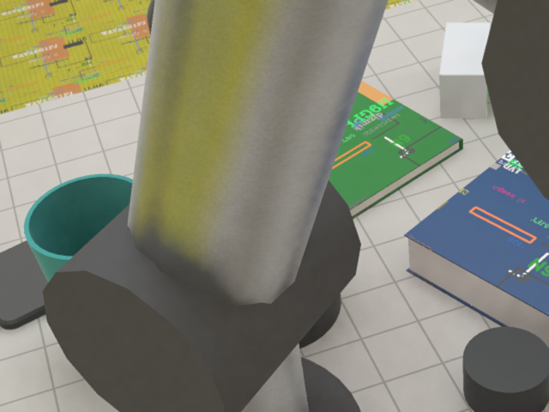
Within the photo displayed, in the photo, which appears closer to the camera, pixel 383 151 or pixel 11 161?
pixel 383 151

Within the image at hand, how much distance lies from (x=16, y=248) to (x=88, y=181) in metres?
0.144

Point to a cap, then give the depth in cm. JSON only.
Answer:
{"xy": [506, 371], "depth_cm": 66.7}

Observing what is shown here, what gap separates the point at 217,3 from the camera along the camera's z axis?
376 mm

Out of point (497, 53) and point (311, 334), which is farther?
point (311, 334)

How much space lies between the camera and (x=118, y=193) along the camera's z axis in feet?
2.360

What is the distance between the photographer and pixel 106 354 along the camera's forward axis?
54.2 centimetres

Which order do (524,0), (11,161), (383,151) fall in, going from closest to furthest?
(524,0) < (383,151) < (11,161)

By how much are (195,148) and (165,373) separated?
132 millimetres

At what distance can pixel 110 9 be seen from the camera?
2955mm

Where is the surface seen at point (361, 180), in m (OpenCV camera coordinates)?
(0.064, -0.019, 0.843)

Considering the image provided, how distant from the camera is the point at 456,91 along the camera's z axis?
886 millimetres

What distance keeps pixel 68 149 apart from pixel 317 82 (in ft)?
1.840

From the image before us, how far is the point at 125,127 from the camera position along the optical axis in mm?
947

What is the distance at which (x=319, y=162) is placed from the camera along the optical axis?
0.449m

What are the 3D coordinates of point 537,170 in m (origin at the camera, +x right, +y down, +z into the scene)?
(0.078, -0.011, 0.338)

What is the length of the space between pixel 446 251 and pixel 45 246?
256mm

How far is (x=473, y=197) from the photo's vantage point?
77.9 cm
